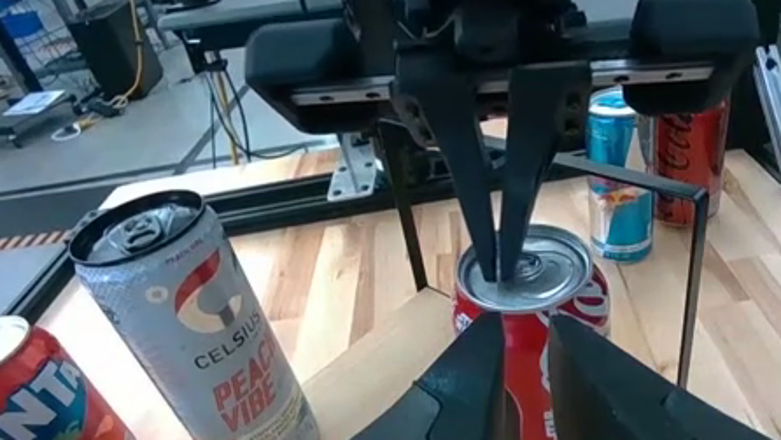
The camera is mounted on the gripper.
<question>Suppose wrapping paper unrolled sideways across the frame reached the red can seen at (11, 400) first and the tall can seen at (160, 270) second. Which edge, right or left, did it start at?</question>
<answer>left</answer>
<question>If this photo were flipped horizontally, left to right, would the tall can seen at (160, 270) be on the left or right side of the red can seen at (11, 400)?</question>
<answer>left</answer>
<question>A list sorted from nearest to farthest from the camera puts the slim blue can seen at (619, 130) before the tall can seen at (160, 270). Is that order wrong or correct?</question>
<answer>wrong</answer>
<question>Moving the slim blue can seen at (619, 130) which way, left or right, would make it less off-centre in the picture?</question>
<answer>left</answer>
